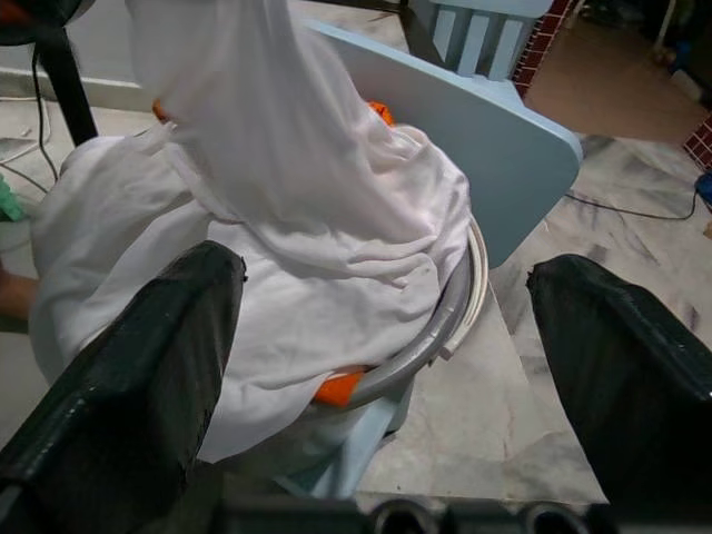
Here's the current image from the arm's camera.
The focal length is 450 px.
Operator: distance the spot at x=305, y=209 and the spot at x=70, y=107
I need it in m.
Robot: The distance is about 0.527 m.
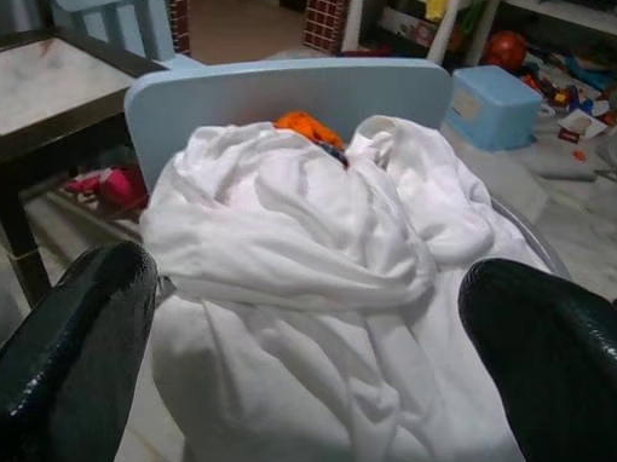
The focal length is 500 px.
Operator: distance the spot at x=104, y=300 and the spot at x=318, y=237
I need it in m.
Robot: The distance is about 0.246 m.
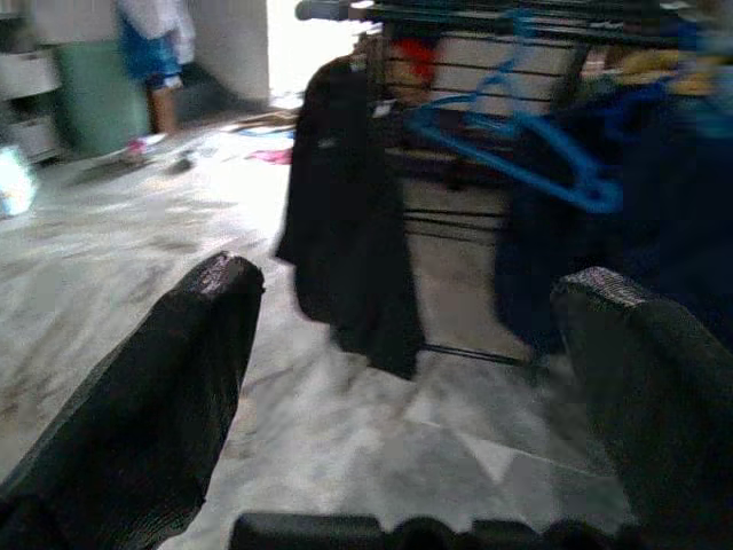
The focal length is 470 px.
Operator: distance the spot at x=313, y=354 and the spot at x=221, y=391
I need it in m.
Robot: The distance is about 1.122 m.
